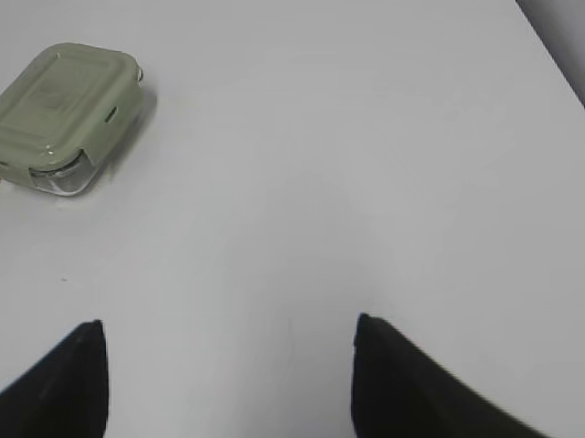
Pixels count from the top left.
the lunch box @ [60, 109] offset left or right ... 12 cm left
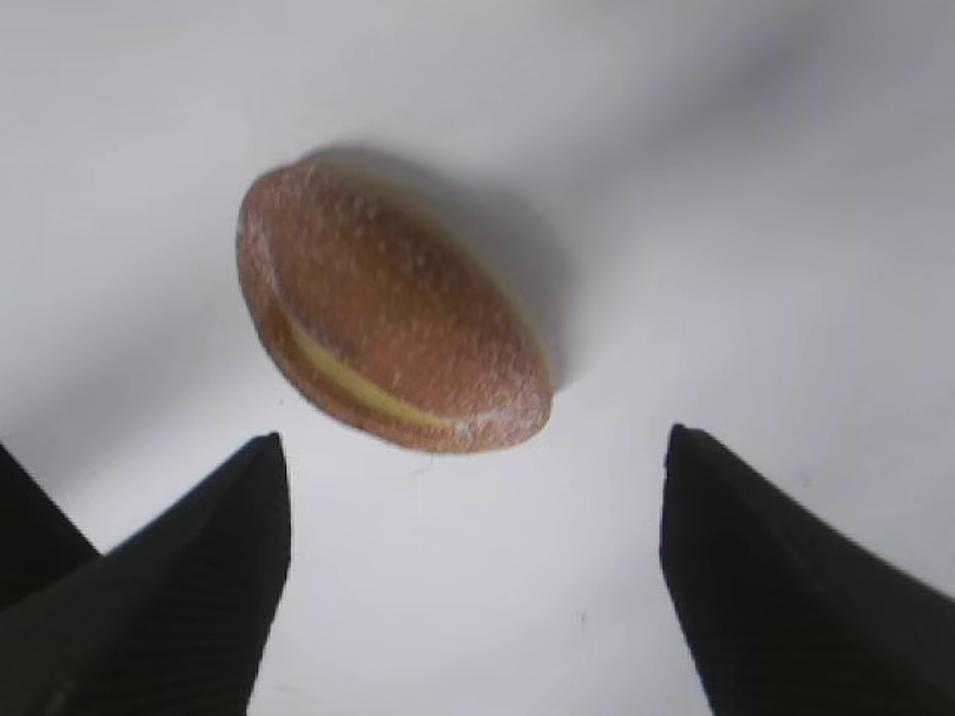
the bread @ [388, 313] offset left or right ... 2 cm left
